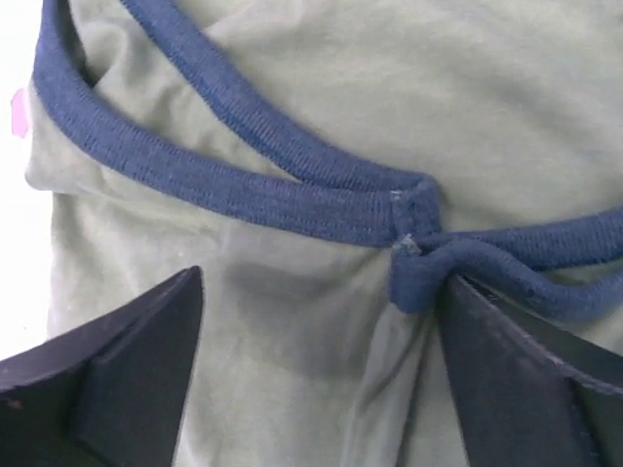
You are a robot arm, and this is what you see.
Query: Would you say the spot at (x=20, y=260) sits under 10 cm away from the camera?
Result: no
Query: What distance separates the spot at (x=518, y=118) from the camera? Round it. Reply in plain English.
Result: I'd say 14 cm.
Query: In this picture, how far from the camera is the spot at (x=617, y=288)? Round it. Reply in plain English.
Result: It's roughly 13 cm from the lens.
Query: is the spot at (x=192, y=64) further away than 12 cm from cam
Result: yes
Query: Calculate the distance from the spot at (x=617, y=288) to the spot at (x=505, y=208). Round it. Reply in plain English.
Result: Estimated: 3 cm.
